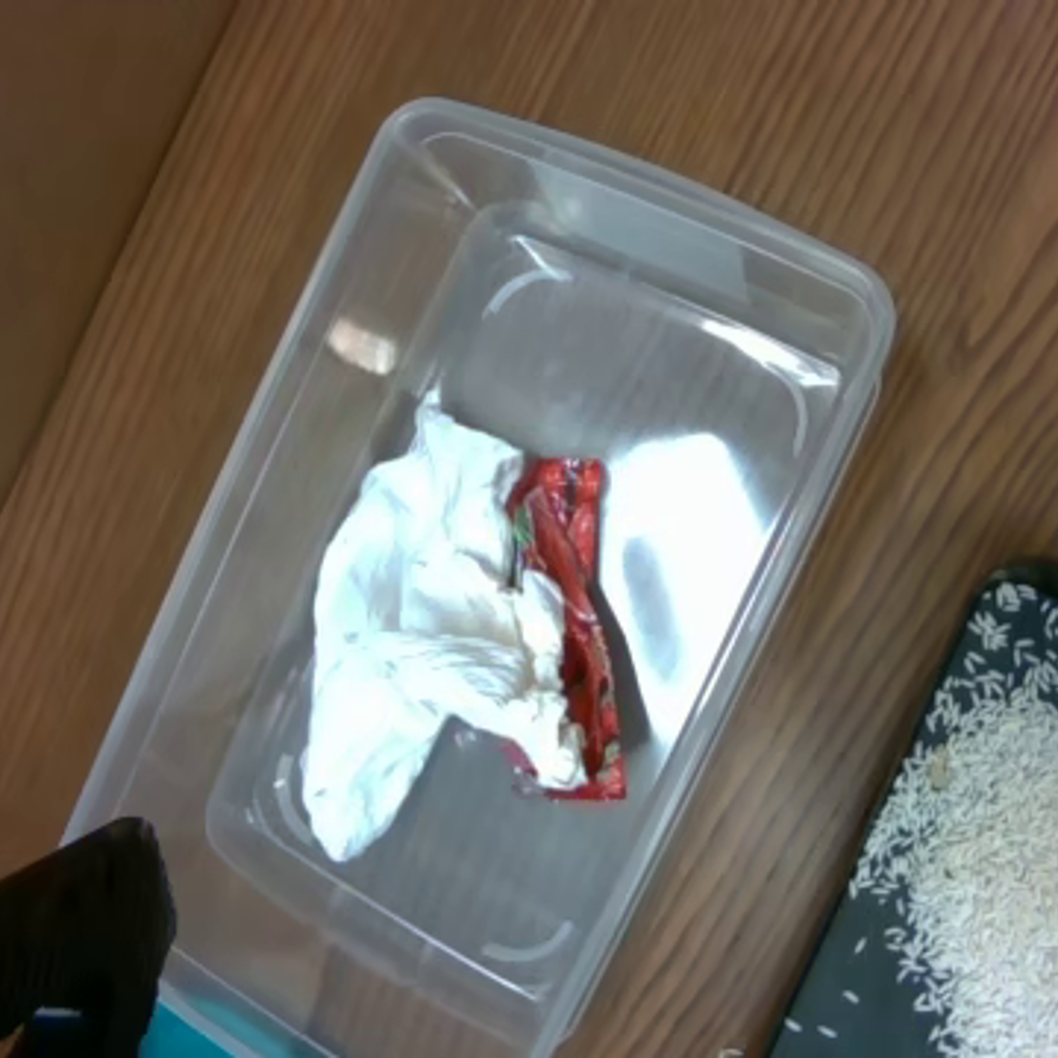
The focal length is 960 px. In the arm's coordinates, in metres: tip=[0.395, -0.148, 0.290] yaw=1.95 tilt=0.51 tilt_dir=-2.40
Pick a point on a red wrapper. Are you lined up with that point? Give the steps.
Red wrapper: at (553, 504)
Going straight down, the gripper lands at: (766, 644)
Error right in the picture ≈ -0.085 m
Error up in the picture ≈ 0.057 m
Picture right, in the arm's axes = (cos(yaw), sin(yaw)) = (cos(1.95), sin(1.95)) = (-0.370, 0.929)
Picture up, in the arm's axes = (-sin(yaw), cos(yaw)) = (-0.929, -0.370)
Move = error right × picture right + error up × picture up = -0.085 × (-0.370, 0.929) + 0.057 × (-0.929, -0.370) = (-0.022, -0.100) m
Target = tip + move = (0.395, -0.148) + (-0.022, -0.100) = (0.373, -0.248) m
Length of the move = √((-0.022)² + (-0.100)²) = 0.102 m
Lined up (within 0.02 m)? 0.102 ≥ 0.02, so no
